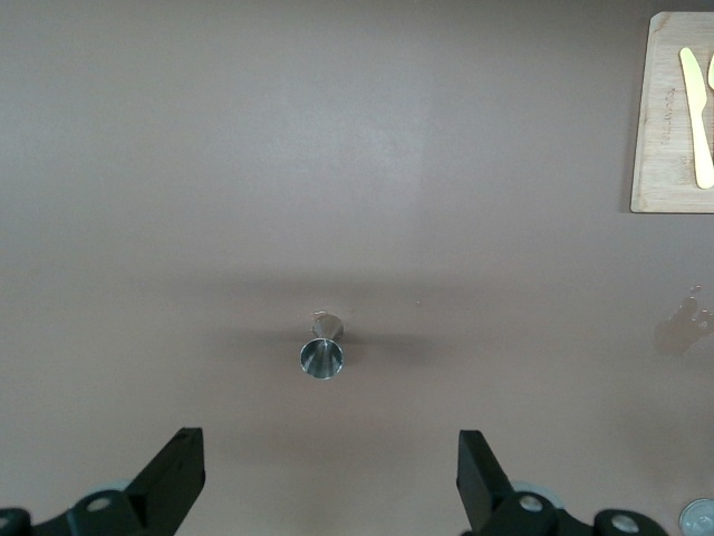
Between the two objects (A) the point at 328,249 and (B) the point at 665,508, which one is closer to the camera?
(A) the point at 328,249

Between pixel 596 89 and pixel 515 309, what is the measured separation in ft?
0.971

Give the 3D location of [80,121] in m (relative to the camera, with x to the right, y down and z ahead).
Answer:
(-0.345, -0.187, 0.528)

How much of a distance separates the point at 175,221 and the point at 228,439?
313 mm

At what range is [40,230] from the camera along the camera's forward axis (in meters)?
0.552

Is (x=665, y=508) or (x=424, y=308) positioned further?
(x=665, y=508)

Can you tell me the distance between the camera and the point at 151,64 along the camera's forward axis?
0.518 m

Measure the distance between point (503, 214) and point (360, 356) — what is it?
26.9 centimetres

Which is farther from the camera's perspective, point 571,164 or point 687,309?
point 687,309

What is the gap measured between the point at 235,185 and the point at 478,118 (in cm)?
31.7

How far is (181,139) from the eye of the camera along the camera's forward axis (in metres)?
0.536

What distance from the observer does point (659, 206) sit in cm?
55.1

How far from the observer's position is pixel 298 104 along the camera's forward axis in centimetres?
53.2

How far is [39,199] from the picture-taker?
0.544 metres

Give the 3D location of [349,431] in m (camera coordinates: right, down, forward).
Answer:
(-0.016, 0.227, 0.617)

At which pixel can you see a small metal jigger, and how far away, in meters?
(324, 353), 0.481 meters

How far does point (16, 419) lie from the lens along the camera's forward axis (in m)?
0.598

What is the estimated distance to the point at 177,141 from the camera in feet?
1.759
